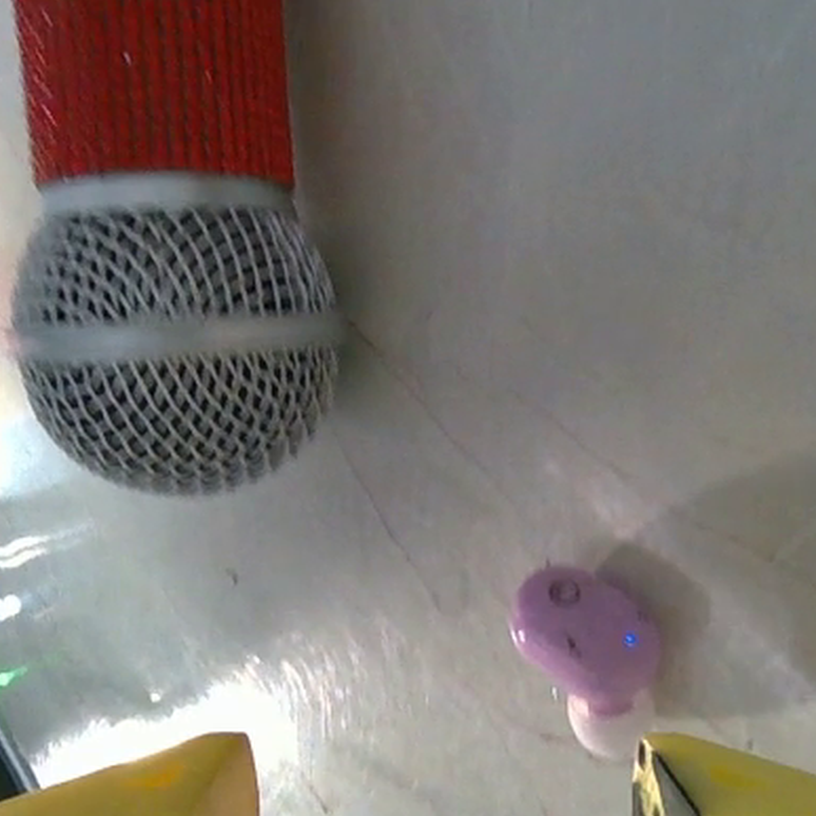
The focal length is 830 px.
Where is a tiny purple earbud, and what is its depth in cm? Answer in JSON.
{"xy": [578, 629], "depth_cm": 11.0}
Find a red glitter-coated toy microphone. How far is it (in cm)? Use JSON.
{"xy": [176, 308], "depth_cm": 11.0}
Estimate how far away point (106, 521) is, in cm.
22.4
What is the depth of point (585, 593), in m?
0.113
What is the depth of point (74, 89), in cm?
11.3
